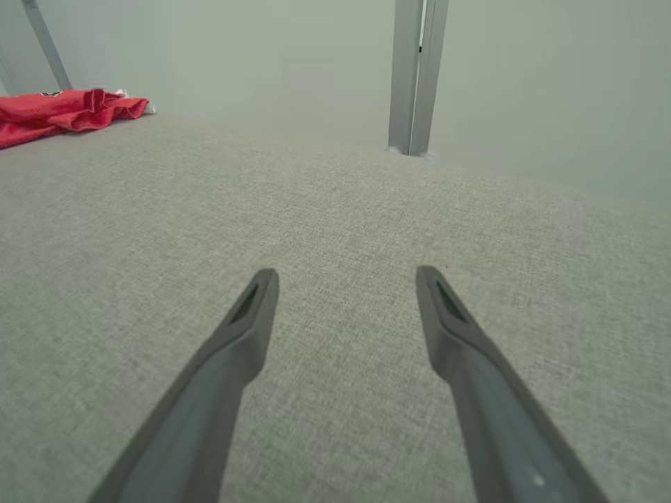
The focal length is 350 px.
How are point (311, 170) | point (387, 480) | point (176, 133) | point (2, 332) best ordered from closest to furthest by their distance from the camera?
point (387, 480), point (2, 332), point (311, 170), point (176, 133)

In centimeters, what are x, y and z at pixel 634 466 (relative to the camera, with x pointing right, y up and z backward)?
(8.6, -6.2, -9.6)

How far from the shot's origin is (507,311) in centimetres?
14.1

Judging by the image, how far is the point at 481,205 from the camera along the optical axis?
0.211m

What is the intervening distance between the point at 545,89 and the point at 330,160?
36.1 centimetres

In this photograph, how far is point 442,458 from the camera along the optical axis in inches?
3.92

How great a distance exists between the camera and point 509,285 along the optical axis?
0.152 meters

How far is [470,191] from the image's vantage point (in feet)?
0.750

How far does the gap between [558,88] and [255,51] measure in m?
0.507

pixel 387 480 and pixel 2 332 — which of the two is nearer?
pixel 387 480

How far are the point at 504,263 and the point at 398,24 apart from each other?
1.539ft

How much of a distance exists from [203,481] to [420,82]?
574mm

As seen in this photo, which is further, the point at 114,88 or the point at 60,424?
the point at 114,88

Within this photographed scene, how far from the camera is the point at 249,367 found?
84 mm

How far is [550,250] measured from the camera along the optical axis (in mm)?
172

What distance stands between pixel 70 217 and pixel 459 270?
0.748 ft

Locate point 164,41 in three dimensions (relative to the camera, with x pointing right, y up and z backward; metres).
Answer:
(-0.370, 0.456, -0.733)

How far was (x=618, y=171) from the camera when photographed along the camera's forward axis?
457 millimetres

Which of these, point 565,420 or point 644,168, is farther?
point 644,168

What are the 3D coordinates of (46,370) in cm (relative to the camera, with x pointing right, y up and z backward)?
(-10.9, -4.5, -12.7)

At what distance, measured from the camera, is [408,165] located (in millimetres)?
270

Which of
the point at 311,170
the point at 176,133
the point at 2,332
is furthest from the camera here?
the point at 176,133

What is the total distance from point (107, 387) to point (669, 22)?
0.582m
